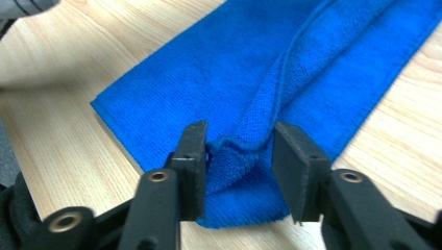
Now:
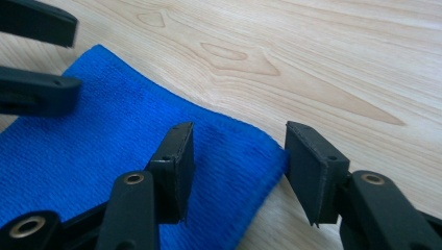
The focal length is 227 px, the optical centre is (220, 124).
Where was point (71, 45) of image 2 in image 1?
out of view
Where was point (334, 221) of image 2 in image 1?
on the gripper
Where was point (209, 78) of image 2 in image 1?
out of view
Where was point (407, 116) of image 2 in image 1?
out of view
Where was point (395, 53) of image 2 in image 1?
out of view
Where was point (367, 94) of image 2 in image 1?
out of view
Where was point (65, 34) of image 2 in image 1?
out of view
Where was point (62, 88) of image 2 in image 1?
out of view
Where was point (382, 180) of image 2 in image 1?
on the gripper
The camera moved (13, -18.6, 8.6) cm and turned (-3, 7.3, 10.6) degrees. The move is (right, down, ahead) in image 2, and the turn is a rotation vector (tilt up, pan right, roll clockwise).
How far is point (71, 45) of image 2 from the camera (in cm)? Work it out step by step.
Same point in image 1: out of view, so can't triangulate
Estimated depth ≈ 16.2 cm
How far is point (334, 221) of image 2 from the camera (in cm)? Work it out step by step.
Same point in image 1: it moves with the camera, so can't triangulate
Estimated depth ≈ 7.2 cm
